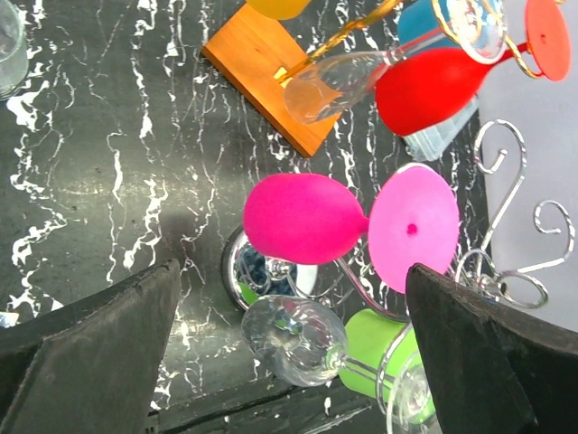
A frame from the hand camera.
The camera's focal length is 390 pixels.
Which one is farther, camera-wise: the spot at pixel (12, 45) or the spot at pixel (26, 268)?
I'd go with the spot at pixel (26, 268).

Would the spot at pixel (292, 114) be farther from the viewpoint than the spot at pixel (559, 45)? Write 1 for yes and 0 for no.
1

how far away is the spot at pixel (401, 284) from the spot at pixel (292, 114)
Looks like 25.8 centimetres.

